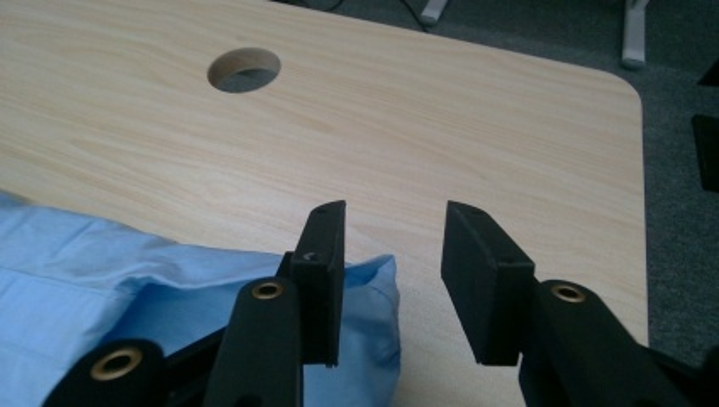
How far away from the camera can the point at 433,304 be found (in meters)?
0.158

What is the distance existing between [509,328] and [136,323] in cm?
12.4

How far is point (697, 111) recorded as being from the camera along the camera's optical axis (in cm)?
117.2

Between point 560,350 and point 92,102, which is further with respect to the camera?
point 92,102

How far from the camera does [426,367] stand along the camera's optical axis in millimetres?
144

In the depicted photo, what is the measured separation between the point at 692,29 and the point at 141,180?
6.505 ft

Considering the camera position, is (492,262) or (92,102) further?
(92,102)

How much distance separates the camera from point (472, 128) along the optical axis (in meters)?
0.217

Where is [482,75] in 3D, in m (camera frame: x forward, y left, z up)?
(0.244, -0.082, 0.085)

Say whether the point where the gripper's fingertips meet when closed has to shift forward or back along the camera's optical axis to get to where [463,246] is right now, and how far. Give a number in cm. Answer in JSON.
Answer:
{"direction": "back", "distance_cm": 2.6}

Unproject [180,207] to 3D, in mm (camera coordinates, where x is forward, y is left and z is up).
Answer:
(189, 92, -2)

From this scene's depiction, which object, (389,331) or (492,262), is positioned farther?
(389,331)

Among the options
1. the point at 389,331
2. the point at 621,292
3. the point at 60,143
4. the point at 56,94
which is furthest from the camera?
the point at 56,94

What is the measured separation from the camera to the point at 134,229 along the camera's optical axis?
17.5 centimetres

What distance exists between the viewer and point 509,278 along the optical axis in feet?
0.227

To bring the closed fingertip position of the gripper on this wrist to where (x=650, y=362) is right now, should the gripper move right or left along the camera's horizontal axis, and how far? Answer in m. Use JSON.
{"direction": "right", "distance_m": 0.031}

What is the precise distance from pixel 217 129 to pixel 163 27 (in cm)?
13.0

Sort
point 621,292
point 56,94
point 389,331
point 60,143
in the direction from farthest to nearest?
point 56,94 → point 60,143 → point 621,292 → point 389,331

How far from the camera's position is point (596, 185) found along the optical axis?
0.632 ft

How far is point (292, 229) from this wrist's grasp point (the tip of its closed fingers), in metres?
0.080

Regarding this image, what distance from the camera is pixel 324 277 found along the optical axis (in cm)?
7.1

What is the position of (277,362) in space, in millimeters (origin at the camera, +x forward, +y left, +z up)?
(51, 11, -22)

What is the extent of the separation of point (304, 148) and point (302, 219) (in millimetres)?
48

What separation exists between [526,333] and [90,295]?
144 mm

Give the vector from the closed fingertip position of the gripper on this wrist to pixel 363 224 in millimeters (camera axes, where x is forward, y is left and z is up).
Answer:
(69, 7, -4)

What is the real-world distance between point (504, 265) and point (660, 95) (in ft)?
5.084

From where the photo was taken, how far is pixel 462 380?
141mm
